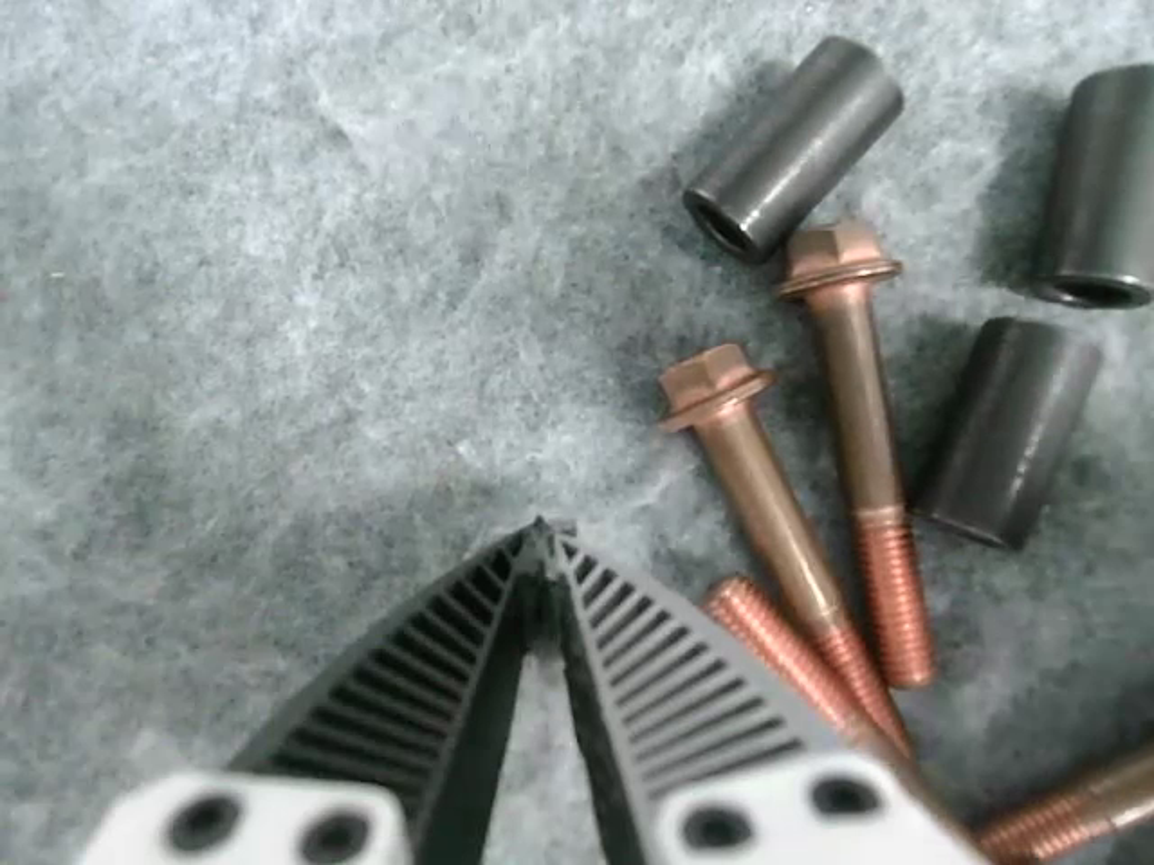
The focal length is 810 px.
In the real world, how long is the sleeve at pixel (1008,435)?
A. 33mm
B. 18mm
A
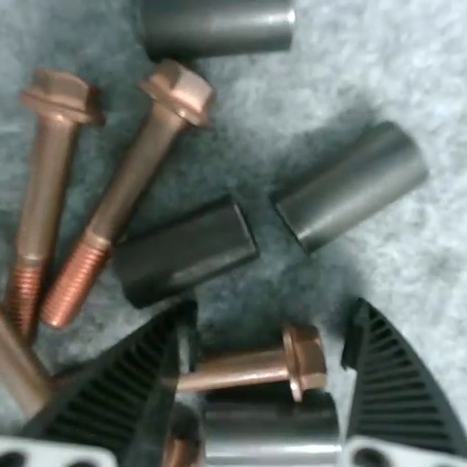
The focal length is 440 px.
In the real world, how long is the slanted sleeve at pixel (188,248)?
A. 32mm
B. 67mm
A
